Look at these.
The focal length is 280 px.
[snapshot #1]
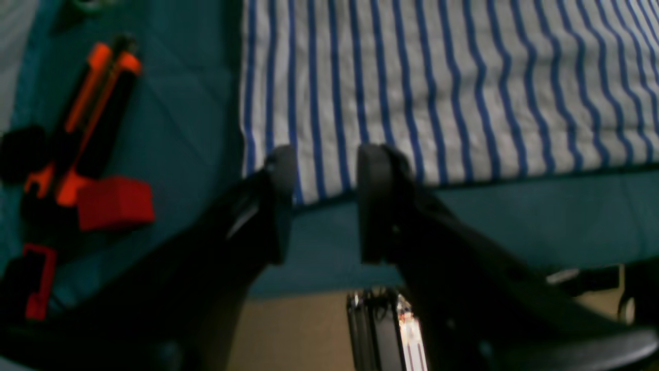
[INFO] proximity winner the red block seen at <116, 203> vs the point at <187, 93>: red block seen at <116, 203>
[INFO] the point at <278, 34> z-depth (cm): 22.6
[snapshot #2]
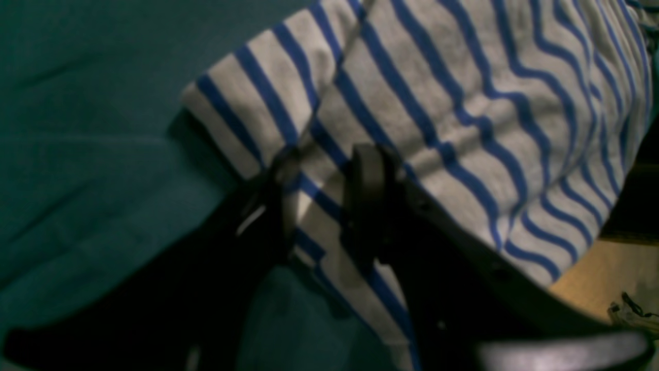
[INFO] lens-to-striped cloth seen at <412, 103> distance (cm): 12.7
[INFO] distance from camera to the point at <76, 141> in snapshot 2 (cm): 10.2
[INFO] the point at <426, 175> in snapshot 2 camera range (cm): 13.4
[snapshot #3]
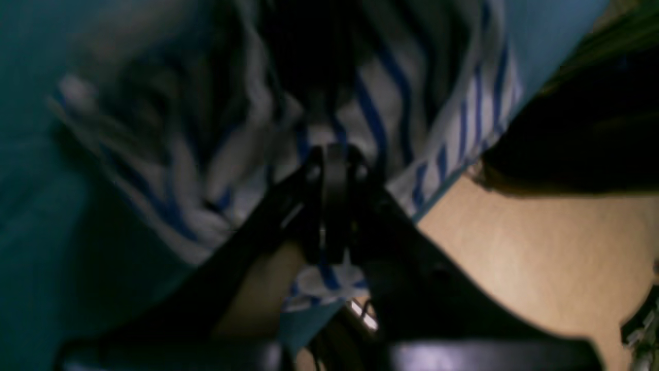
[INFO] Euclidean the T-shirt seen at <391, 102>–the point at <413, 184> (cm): 5.5
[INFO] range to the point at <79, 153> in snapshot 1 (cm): 20.9
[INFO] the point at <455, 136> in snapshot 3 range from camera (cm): 18.9
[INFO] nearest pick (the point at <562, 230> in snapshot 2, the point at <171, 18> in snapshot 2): point at <171, 18> in snapshot 2
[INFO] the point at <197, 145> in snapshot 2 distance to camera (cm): 11.5
